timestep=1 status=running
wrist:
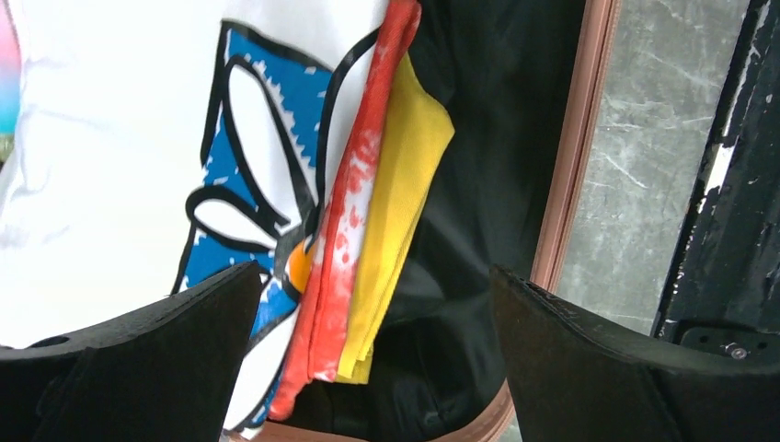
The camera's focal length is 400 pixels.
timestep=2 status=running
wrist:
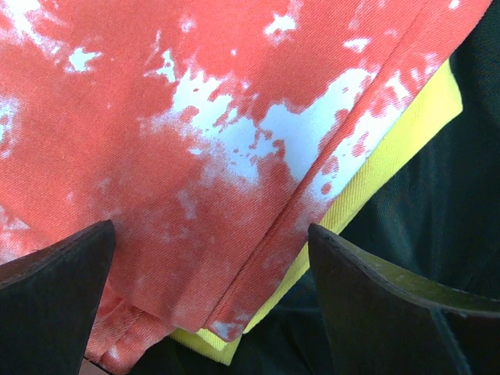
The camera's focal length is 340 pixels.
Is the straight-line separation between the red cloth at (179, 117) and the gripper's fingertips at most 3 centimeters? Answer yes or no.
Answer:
No.
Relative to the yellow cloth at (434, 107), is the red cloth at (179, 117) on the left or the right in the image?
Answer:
left
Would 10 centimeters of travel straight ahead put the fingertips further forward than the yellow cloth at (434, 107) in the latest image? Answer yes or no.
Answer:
Yes.
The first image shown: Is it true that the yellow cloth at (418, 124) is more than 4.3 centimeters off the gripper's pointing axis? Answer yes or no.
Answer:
No.
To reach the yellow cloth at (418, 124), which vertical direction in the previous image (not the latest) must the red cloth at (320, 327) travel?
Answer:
up
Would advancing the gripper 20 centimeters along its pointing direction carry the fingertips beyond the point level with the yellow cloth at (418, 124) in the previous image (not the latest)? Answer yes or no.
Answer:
Yes.
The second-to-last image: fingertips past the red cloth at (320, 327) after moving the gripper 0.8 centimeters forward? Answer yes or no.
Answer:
No.
